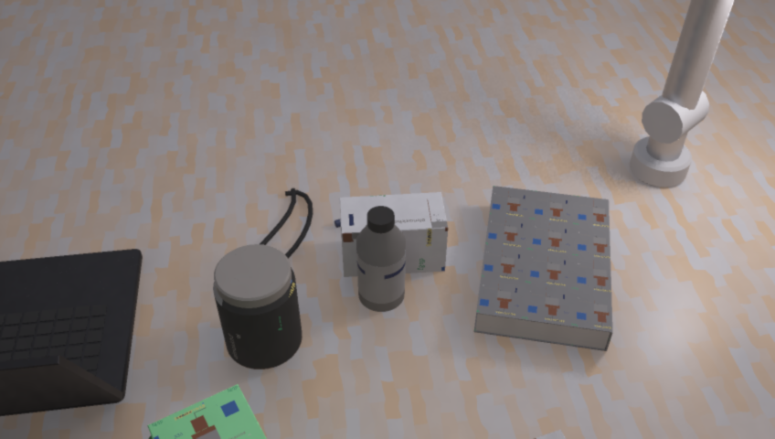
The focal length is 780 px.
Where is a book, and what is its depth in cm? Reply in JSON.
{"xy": [546, 269], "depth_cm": 91.4}
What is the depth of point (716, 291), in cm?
93.4
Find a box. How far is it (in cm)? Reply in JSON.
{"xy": [410, 219], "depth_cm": 91.5}
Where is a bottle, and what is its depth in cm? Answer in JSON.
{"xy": [381, 262], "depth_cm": 85.3}
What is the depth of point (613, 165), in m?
1.10
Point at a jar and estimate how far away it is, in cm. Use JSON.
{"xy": [258, 306], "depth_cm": 78.0}
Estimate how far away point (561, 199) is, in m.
1.00
